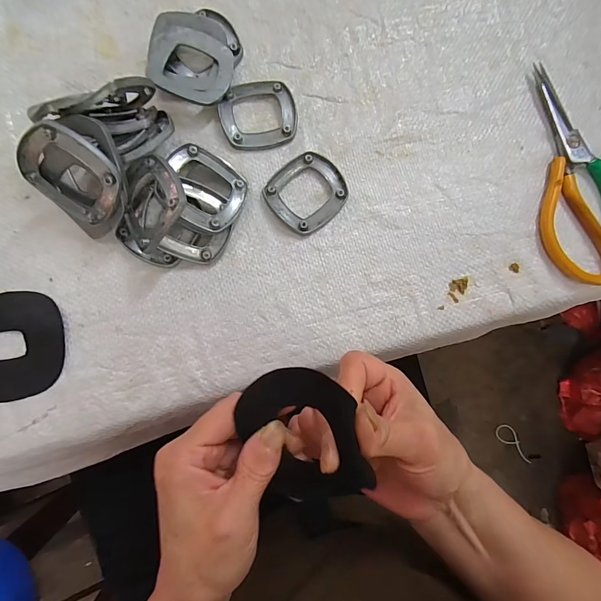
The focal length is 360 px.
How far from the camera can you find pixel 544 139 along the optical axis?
0.309 meters

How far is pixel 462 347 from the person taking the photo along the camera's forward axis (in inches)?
39.54

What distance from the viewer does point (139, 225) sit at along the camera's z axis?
0.257m

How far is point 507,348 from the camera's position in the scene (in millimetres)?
1016

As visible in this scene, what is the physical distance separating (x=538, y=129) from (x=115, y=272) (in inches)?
14.68

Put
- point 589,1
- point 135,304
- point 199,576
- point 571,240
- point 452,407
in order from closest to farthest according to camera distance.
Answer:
point 199,576, point 135,304, point 571,240, point 589,1, point 452,407

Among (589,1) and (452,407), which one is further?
(452,407)

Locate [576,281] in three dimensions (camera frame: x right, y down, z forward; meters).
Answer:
(0.227, -0.016, 0.293)

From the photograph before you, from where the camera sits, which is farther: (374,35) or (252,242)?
(374,35)

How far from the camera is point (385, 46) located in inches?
12.30

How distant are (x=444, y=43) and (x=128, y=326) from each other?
1.183ft

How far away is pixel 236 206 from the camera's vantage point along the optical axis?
0.890 feet

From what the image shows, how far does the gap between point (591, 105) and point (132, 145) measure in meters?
0.388

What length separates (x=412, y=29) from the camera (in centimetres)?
31.6

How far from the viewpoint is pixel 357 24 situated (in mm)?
312

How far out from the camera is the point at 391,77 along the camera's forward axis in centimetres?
30.9

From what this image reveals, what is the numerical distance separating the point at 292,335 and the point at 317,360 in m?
0.027

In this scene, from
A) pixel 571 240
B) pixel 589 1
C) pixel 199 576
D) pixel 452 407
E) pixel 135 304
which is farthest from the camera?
pixel 452 407

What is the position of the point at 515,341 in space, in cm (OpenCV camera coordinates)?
(61.3, 11.7, 101.5)

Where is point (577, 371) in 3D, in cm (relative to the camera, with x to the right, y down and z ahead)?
(79.7, 20.4, 102.4)

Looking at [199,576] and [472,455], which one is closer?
[199,576]

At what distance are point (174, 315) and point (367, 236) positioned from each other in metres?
0.163

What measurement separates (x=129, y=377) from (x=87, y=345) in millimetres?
38
